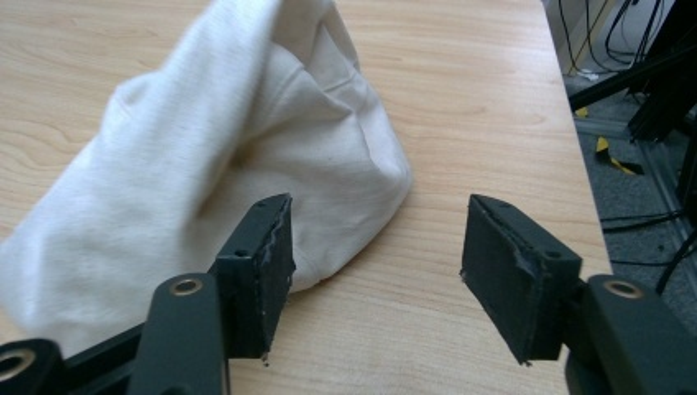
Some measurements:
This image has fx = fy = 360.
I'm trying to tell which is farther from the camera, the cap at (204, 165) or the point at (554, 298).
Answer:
cap at (204, 165)
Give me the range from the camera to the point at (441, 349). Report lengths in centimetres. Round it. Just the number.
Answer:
16
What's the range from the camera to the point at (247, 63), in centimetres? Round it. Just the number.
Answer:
13
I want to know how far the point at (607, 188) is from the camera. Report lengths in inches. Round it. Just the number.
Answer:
42
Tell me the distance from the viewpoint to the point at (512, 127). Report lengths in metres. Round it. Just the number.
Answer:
0.25
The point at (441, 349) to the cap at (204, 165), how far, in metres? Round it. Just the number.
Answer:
0.13
